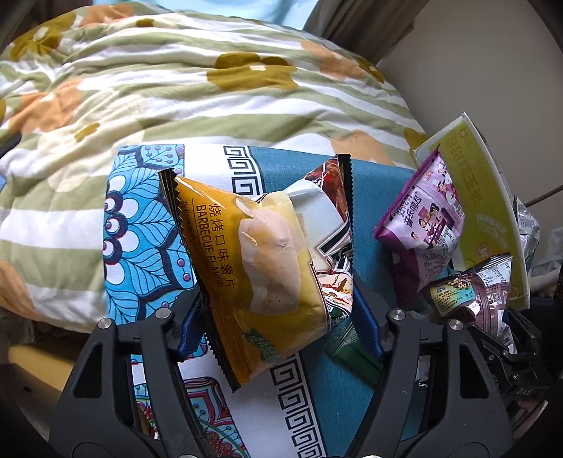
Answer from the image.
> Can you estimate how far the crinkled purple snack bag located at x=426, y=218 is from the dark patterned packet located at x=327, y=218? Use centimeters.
Roughly 10.8 cm.
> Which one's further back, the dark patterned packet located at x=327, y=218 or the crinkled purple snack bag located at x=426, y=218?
The crinkled purple snack bag.
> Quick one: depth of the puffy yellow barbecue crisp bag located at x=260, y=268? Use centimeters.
Roughly 8.0 cm.
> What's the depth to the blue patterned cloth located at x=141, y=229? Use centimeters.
Roughly 13.0 cm.
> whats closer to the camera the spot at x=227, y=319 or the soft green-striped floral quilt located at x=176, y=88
The spot at x=227, y=319.
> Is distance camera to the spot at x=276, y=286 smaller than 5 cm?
No.
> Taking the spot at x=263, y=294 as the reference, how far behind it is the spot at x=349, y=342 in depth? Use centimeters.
Roughly 7.3 cm.
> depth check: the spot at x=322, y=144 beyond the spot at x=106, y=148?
Yes.
